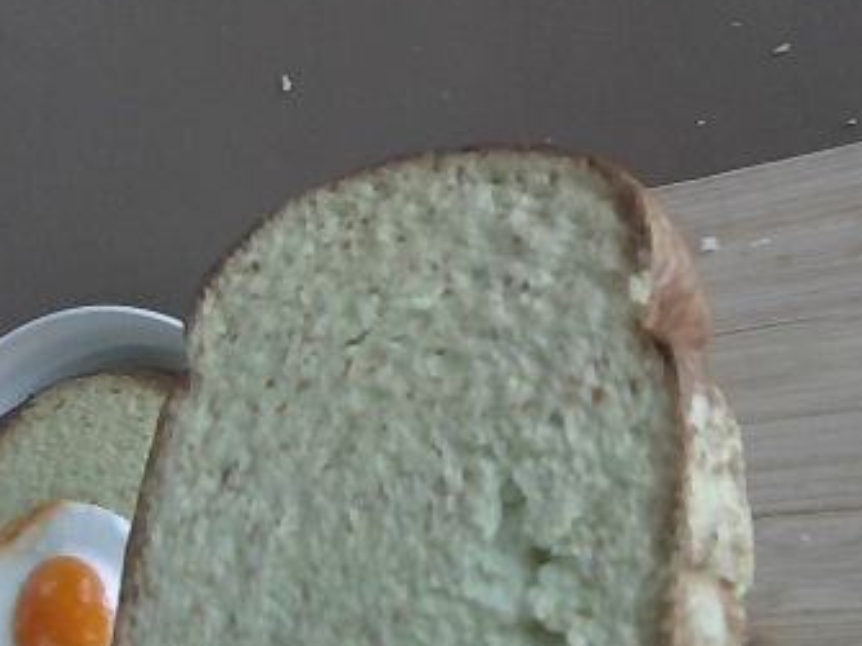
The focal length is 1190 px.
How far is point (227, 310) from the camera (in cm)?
19.0
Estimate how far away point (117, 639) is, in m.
0.182
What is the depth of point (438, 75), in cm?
36.6
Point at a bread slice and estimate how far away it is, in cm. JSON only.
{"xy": [436, 513], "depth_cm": 16.1}
